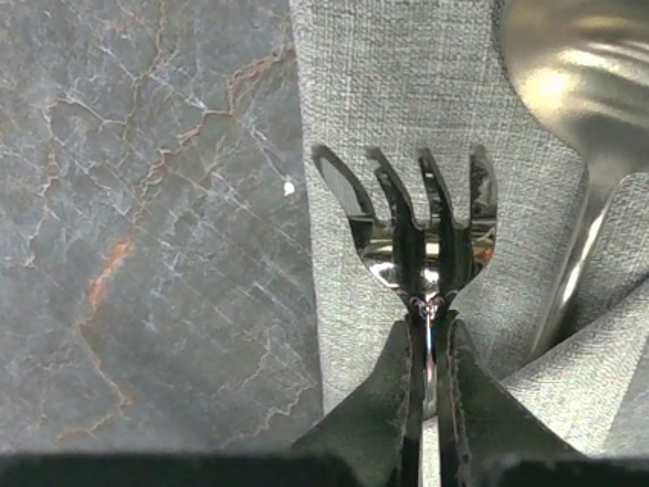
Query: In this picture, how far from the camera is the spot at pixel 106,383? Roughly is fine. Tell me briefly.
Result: Estimated at 13 in.
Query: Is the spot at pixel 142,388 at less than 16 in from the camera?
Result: yes
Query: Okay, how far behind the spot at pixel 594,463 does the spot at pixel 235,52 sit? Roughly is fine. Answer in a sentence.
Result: It's 6 in farther away.
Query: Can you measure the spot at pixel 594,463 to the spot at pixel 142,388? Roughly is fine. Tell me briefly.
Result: Roughly 12 in in a straight line.
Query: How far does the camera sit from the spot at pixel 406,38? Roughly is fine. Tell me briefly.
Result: Approximately 5 in.
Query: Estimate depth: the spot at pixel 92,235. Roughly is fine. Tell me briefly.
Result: 10 in, roughly.
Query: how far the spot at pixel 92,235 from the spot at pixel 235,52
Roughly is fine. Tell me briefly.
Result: Around 4 in, point to point.
